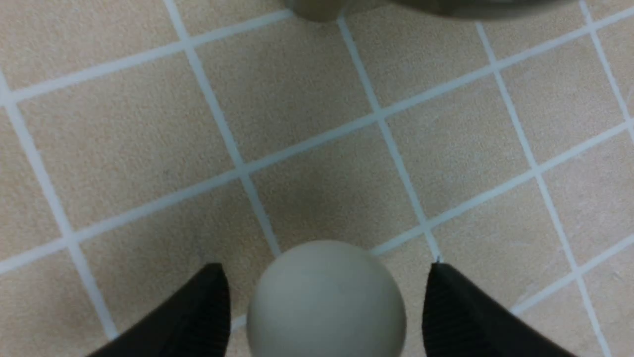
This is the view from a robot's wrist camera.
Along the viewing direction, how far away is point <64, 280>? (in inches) 4.6 inches.
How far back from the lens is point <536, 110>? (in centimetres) 16.8 centimetres.
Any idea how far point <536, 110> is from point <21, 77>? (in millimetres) 168 millimetres.
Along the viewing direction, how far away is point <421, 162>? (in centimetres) 15.1 centimetres.
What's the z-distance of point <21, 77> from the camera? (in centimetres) 12.0 centimetres.
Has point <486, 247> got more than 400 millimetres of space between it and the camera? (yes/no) No.
